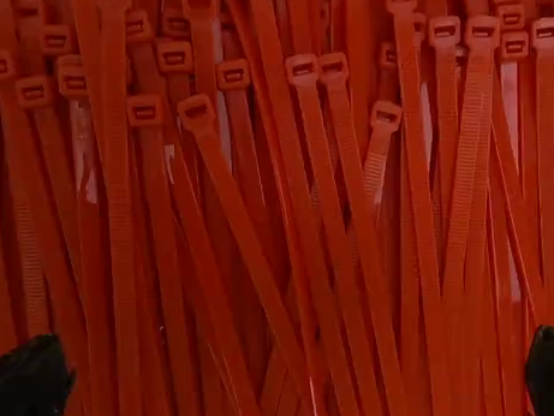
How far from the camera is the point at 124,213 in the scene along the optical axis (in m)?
0.132

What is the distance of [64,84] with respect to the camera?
12.6 cm

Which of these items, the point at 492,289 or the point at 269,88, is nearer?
the point at 269,88

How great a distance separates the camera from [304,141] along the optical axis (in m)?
0.140

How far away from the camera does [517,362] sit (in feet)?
0.526

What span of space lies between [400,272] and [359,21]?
79 millimetres

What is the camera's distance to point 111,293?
0.139m

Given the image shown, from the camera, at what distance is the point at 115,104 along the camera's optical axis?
0.413 ft

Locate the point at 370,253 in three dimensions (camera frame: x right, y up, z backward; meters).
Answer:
(0.029, -0.014, -0.145)

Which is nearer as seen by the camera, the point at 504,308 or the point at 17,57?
the point at 17,57

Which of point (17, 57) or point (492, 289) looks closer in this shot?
point (17, 57)

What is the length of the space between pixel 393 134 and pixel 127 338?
0.099 meters

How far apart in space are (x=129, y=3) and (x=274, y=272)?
0.281ft

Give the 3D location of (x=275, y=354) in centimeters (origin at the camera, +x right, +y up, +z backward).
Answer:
(0.0, -4.5, -14.8)

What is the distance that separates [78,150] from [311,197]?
6.8 cm

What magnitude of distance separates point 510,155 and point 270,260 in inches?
3.30

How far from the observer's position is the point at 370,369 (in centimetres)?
15.0

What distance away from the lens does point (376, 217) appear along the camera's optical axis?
14.5cm

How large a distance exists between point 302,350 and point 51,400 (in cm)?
7.6

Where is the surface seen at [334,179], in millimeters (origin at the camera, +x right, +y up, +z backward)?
(17, 9, -141)

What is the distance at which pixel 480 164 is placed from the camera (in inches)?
5.69
